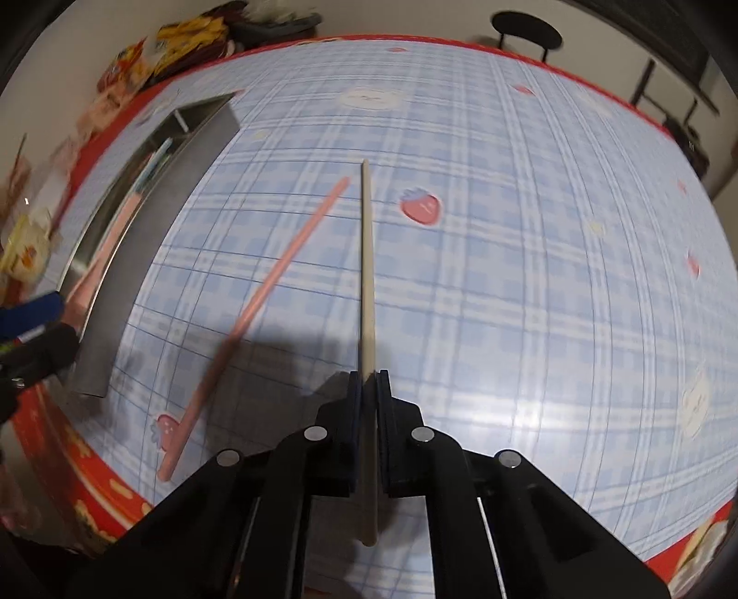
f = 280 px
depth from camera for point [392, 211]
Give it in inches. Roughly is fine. 6
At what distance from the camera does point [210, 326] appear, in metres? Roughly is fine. 0.15
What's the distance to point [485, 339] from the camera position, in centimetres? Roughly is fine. 13
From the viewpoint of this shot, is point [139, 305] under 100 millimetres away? nope
